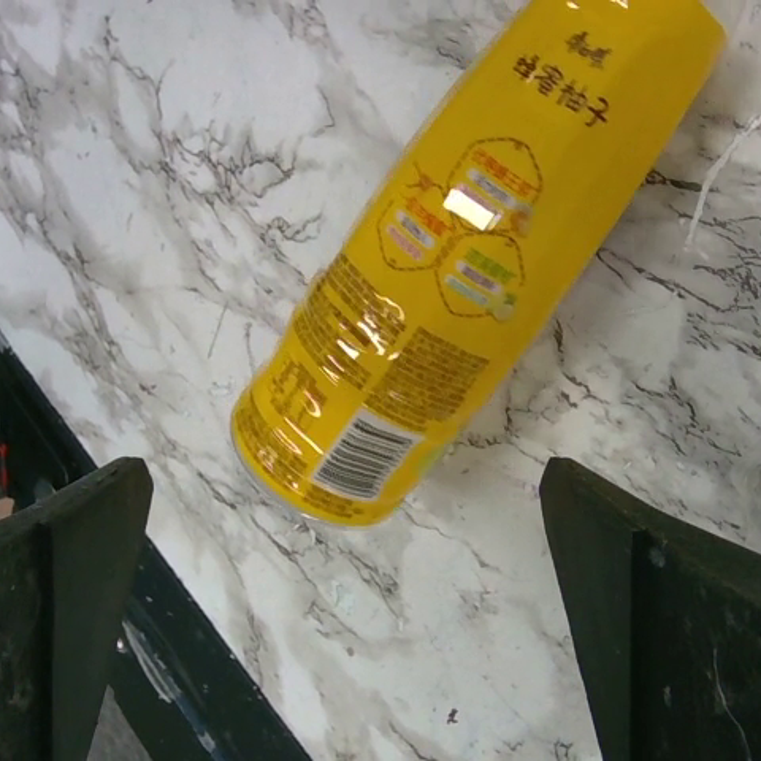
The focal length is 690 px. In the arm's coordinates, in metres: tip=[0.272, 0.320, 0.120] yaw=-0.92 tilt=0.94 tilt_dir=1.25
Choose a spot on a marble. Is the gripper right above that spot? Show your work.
Marble: pixel (141, 149)
Going straight down, the gripper lands at: (541, 402)
Gap right in the picture ≈ -0.209 m
Gap up in the picture ≈ 0.107 m
Picture right, in the arm's axes = (cos(yaw), sin(yaw)) = (cos(-0.92), sin(-0.92)) = (0.606, -0.796)
Picture up, in the arm's axes = (-sin(yaw), cos(yaw)) = (0.796, 0.606)
Move = gap right × picture right + gap up × picture up = -0.209 × (0.606, -0.796) + 0.107 × (0.796, 0.606) = (-0.041, 0.231) m
Target = tip + move = (0.272, 0.320) + (-0.041, 0.231) = (0.231, 0.551) m
Distance to move = √((-0.041)² + 0.231²) = 0.235 m
Lined up (within 0.02 m)? 0.235 ≥ 0.02, so no
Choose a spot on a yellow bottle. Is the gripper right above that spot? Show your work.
Yellow bottle: pixel (500, 202)
Going straight down, the gripper lands at: (541, 402)
Gap right in the picture ≈ 0.015 m (measured in the arm's xy plane; from this camera angle, the point appears left of the landing spot)
Gap up in the picture ≈ 0.059 m
Picture right, in the arm's axes = (cos(yaw), sin(yaw)) = (cos(-0.92), sin(-0.92)) = (0.606, -0.796)
Picture up, in the arm's axes = (-sin(yaw), cos(yaw)) = (0.796, 0.606)
Move = gap right × picture right + gap up × picture up = 0.015 × (0.606, -0.796) + 0.059 × (0.796, 0.606) = (0.056, 0.024) m
Target = tip + move = (0.272, 0.320) + (0.056, 0.024) = (0.328, 0.344) m
Distance to move = √(0.056² + 0.024²) = 0.061 m
Lined up (within 0.02 m)? 0.061 ≥ 0.02, so no
